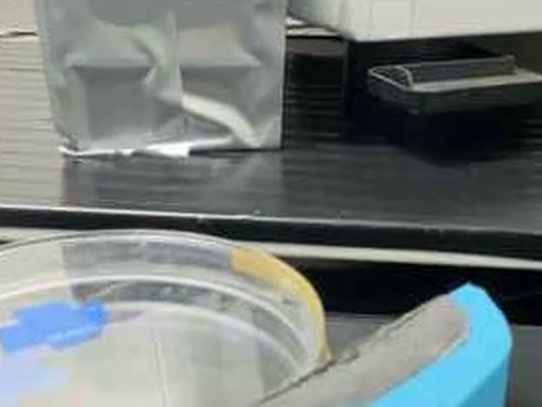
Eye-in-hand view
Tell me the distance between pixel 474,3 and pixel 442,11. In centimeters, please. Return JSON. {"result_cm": 1.6}
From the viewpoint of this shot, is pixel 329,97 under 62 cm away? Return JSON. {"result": true}
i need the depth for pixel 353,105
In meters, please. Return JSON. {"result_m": 0.410}
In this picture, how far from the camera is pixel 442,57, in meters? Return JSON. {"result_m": 0.391}
